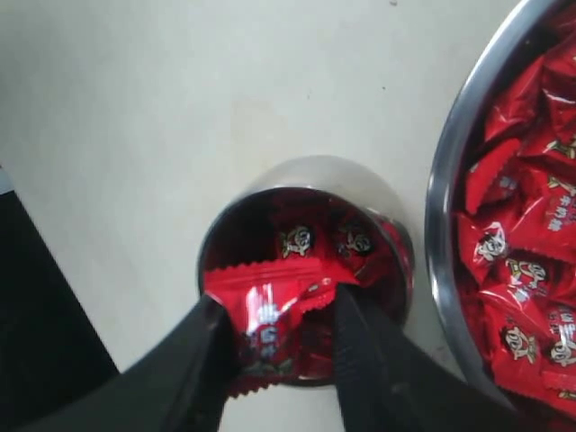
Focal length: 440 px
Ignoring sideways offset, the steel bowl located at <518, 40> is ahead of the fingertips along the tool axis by 2.2in.
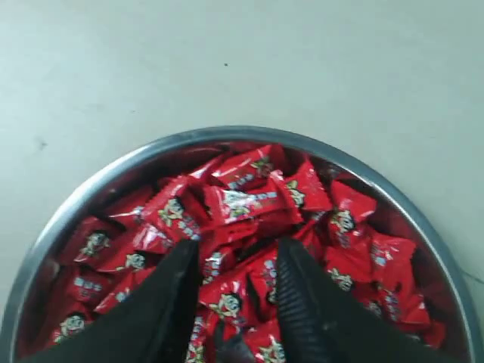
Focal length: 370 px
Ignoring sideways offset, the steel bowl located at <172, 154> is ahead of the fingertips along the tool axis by 3.3in.
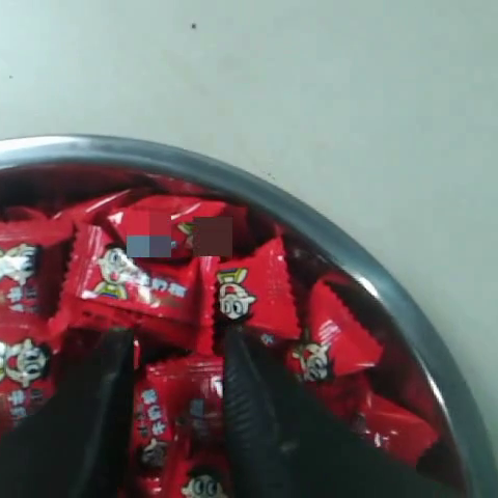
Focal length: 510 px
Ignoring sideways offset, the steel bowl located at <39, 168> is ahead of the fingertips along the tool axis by 1.6in.
